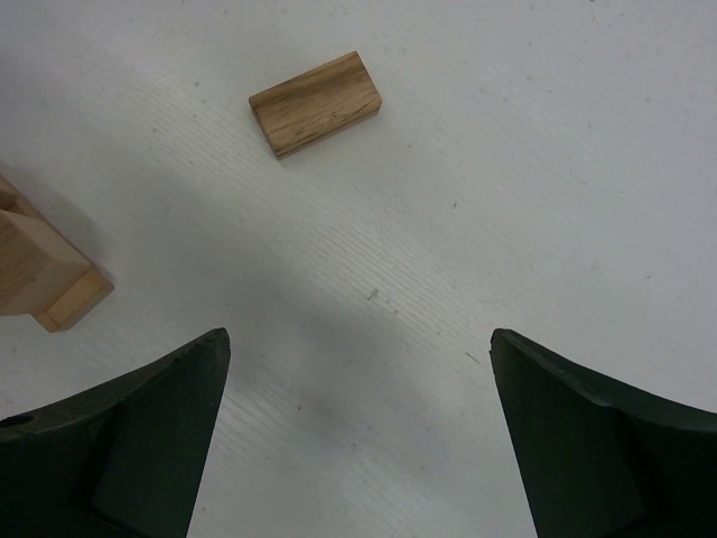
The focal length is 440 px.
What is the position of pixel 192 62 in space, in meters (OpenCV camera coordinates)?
(-0.089, -0.108, 0.221)

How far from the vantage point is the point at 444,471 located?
229 millimetres

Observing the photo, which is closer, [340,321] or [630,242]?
[340,321]

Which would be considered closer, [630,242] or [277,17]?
[277,17]

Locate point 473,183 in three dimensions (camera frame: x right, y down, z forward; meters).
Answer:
(0.057, -0.050, 0.238)

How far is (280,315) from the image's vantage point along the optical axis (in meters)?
0.222

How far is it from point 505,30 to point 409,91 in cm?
6.7

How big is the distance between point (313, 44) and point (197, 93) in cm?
6.5

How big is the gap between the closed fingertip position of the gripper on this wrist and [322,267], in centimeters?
8.2

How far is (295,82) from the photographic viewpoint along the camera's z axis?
0.214 meters

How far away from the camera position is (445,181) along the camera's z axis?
236 millimetres

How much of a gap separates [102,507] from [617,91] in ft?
0.976

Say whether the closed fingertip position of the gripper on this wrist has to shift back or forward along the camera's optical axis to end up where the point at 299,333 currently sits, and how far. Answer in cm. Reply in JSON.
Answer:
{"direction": "forward", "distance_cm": 7.3}

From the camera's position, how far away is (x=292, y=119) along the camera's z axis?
0.213m

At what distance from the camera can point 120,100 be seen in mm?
216

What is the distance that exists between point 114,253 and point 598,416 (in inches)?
8.44

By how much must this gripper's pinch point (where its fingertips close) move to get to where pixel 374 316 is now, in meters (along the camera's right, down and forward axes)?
(0.005, 0.003, 0.078)

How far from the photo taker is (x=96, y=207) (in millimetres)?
212

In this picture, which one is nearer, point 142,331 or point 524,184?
point 142,331

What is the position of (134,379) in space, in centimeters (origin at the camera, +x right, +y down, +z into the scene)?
(-5.3, 2.3, 9.9)

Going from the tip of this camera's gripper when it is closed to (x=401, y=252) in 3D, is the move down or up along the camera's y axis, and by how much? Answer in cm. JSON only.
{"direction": "up", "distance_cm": 3.0}

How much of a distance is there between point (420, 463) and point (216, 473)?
0.102 meters

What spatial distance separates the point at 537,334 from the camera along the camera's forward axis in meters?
0.239

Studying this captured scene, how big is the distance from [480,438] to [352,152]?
16.5cm

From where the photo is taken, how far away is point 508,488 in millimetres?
233
